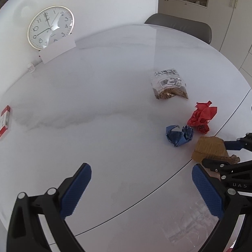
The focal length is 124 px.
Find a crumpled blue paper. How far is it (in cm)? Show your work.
Location: (179, 135)
Endpoints: (166, 136), (193, 135)
Span in pixels = sqrt((193 - 166)^2 + (136 - 135)^2) = 27 px
Physical span ≈ 5.1 cm
Distance from the camera = focal length * physical span / span in pixels = 124 * 5.1 / 27 = 23.4 cm
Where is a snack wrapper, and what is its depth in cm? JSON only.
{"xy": [170, 84], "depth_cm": 27.2}
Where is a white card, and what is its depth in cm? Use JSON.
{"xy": [57, 51], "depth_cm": 41.3}
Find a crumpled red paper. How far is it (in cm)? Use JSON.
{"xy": [202, 116], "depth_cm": 22.1}
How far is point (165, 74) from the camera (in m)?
0.28
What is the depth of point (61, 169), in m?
0.22
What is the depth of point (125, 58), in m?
0.38
